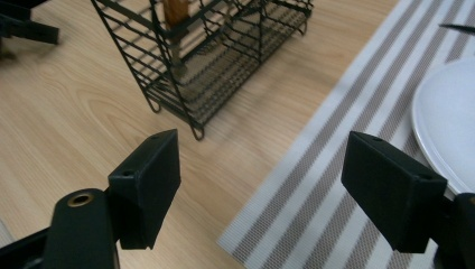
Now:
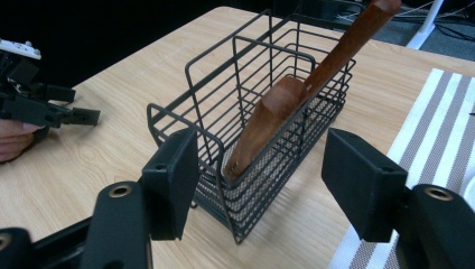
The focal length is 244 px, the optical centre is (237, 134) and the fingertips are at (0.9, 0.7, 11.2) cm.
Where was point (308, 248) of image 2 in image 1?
[266, 141]
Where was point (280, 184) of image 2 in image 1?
[235, 85]
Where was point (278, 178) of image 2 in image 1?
[233, 80]
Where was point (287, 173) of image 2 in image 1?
[243, 75]
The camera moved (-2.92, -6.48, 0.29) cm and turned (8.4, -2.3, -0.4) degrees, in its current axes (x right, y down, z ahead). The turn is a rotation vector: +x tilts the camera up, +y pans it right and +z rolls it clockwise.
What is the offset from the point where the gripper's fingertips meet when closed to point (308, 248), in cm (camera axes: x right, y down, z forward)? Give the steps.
In image 1: (266, 141)
Lens distortion: small
With the camera's turn undone = (266, 141) rotated by (-8.4, 2.3, 0.4) degrees = (276, 178)
Disparity in y = 178 − 248 = -70 px
Pixels from centre = 178 − 134 = 44 px
Depth = (focal length × move down − pixels from centre × move ahead) ÷ disparity = (244 × (-6.48) − 44 × 0.29) ÷ (-70) = (-1581.12 − 12.76) ÷ (-70) = -1593.88 ÷ (-70) = 22.8 cm
Right of the camera = (x − centre x) × depth ÷ focal length = (308 − 237) × 22.8 ÷ 244 = 6.6 cm
Down from the camera = (y − centre y) × depth ÷ focal length = (248 − 134) × 22.8 ÷ 244 = 10.7 cm
From the fingertips = (right, down, depth) − fingertips = (6.6, 10.7, 22.8) − (0.9, 0.7, 11.2) = (5.7, 10.0, 11.6) cm
If I closed now, would that point be between the fingertips? no
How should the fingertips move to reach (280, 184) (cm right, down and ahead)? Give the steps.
In image 1: (235, 85)
Lens distortion: small
With the camera's turn undone = (235, 85) rotated by (-8.4, 2.3, 0.4) degrees = (245, 121)
Disparity in y = 121 − 184 = -63 px
Pixels from centre = 121 − 134 = -13 px
Depth = (focal length × move down − pixels from centre × move ahead) ÷ disparity = (244 × (-6.48) − (-13) × 0.29) ÷ (-63) = (-1581.12 − (-3.77)) ÷ (-63) = -1577.35 ÷ (-63) = 25.0 cm
Right of the camera = (x − centre x) × depth ÷ focal length = (280 − 237) × 25.0 ÷ 244 = 4.4 cm
Down from the camera = (y − centre y) × depth ÷ focal length = (184 − 134) × 25.0 ÷ 244 = 5.1 cm
From the fingertips = (right, down, depth) − fingertips = (4.4, 5.1, 25.0) − (0.9, 0.7, 11.2) = (3.5, 4.4, 13.8) cm
If I closed now, would that point be between the fingertips? no
